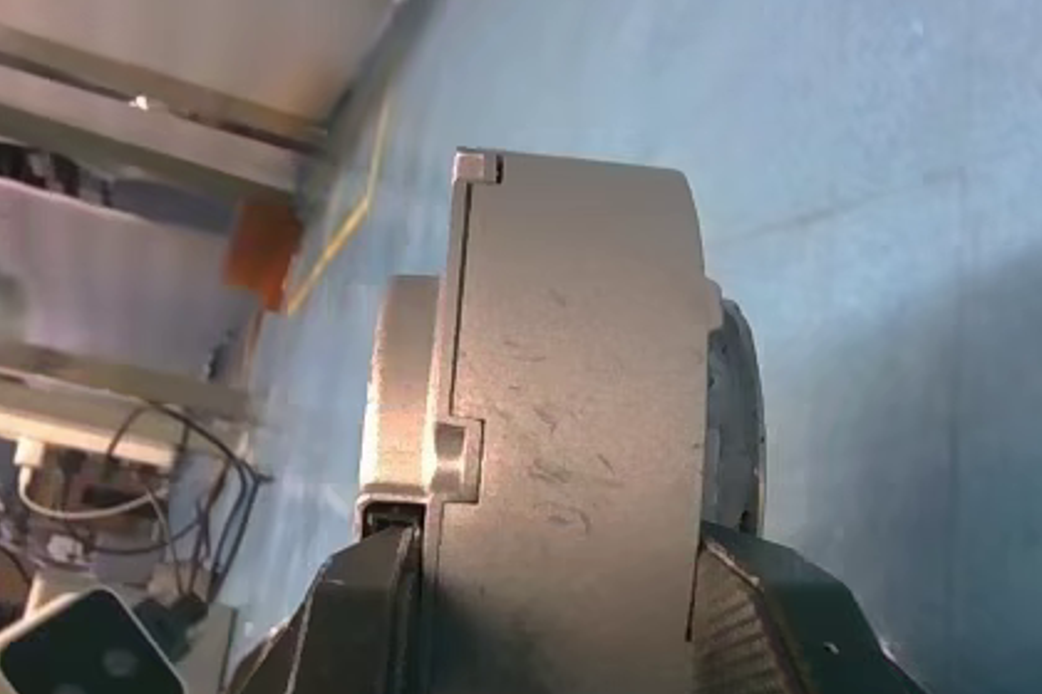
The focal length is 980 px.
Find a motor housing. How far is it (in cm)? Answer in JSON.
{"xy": [556, 494], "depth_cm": 8.9}
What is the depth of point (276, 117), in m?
0.953
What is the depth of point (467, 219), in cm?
10.3
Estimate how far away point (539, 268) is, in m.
0.098
